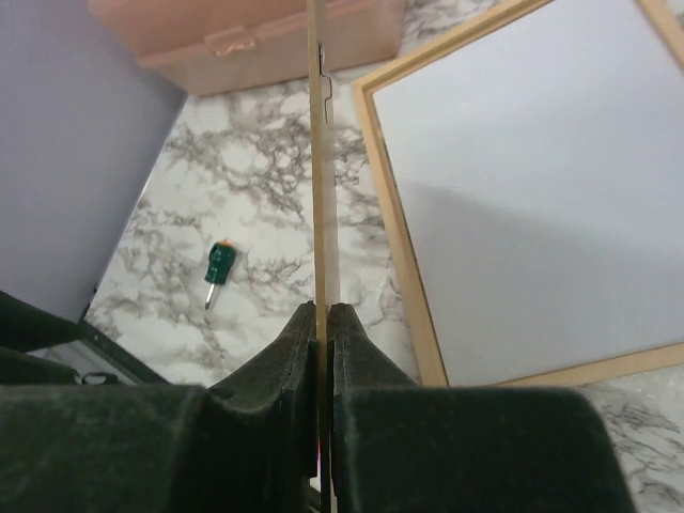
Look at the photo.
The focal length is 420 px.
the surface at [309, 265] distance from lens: 54.5 cm.
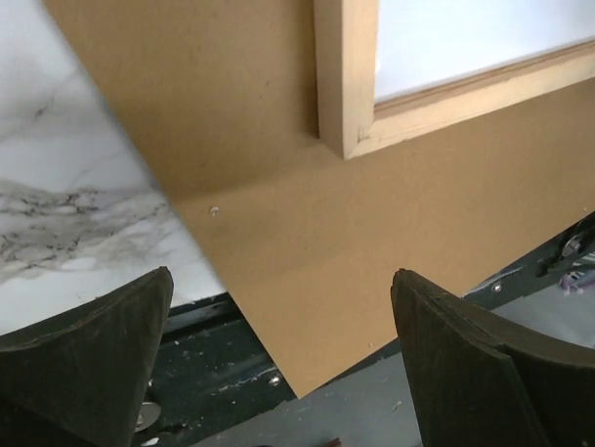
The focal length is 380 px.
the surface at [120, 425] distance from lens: 10.3 cm.
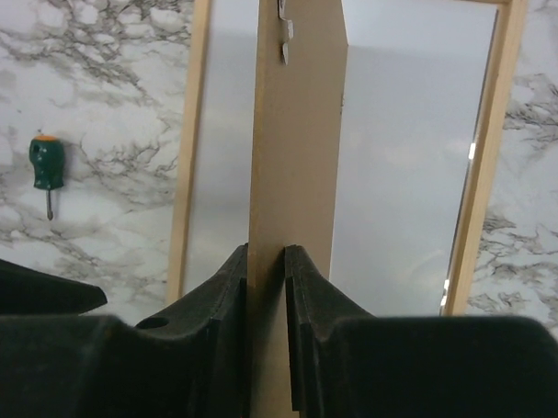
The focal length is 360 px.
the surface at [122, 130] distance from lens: 42.0 cm.
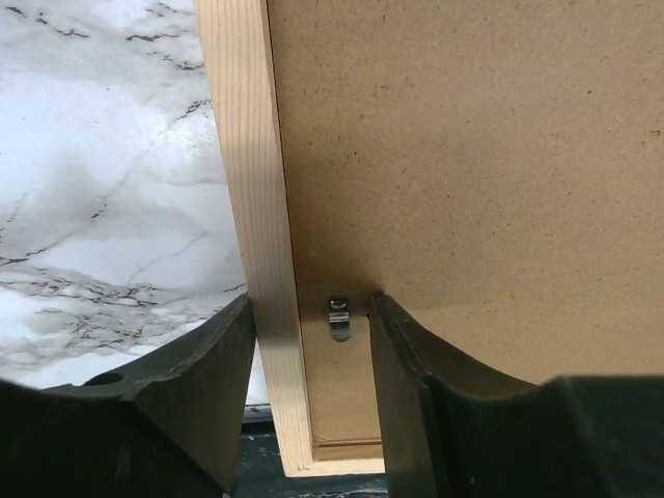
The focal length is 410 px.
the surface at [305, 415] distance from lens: 18.2 cm.
